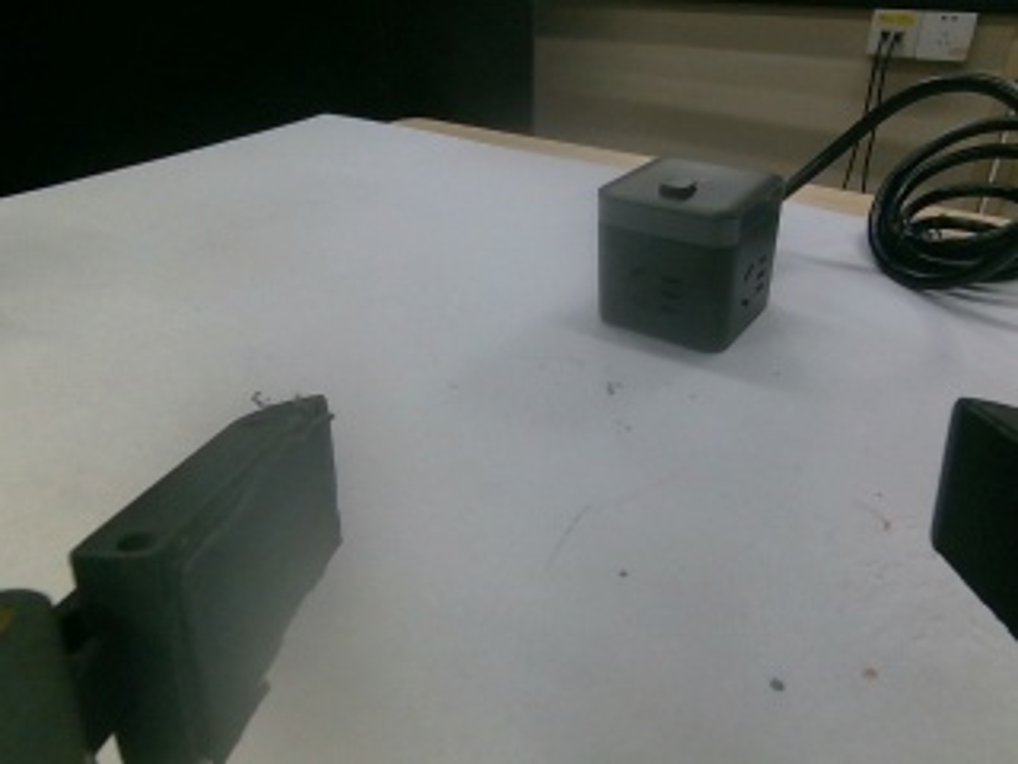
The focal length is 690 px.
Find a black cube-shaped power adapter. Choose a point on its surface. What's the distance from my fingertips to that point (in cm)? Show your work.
Where the fingertips would meet: at (626, 421), depth ~ 11.2 cm
Black cube-shaped power adapter: at (688, 211), depth ~ 24.9 cm
Forward = object depth - fingertip depth = 24.9 - 11.2 = 13.7 cm
Right of the fingertips ~ 3.3 cm
Down from the fingertips ~ -6.7 cm
Distance = sqrt(forward**2 + right**2 + down**2) = sqrt(13.7**2 + 3.3**2 + (-6.7)**2) = 15.6 cm
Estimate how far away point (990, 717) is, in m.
0.15
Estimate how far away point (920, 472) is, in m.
0.21
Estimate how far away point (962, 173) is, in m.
1.31
